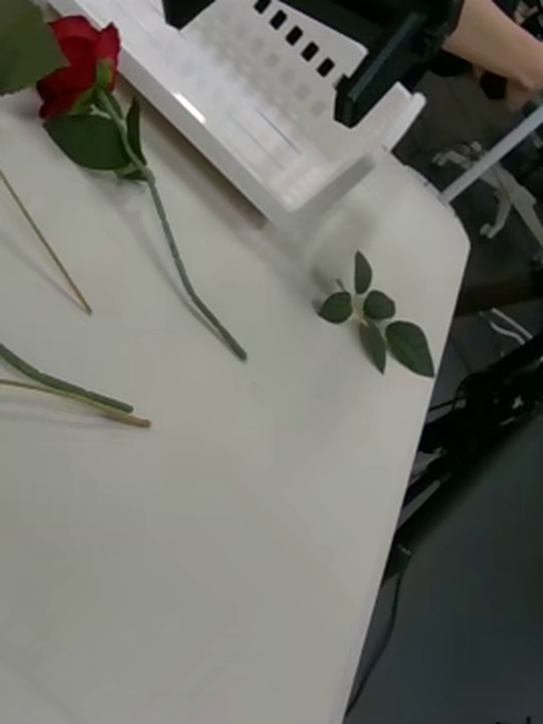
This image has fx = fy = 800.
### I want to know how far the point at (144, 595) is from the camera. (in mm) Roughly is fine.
437 millimeters.

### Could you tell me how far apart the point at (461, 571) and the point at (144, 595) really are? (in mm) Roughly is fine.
1713 millimeters.

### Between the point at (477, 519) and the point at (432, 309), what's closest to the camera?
The point at (432, 309).

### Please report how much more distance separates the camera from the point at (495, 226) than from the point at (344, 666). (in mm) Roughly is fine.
2961 millimeters.

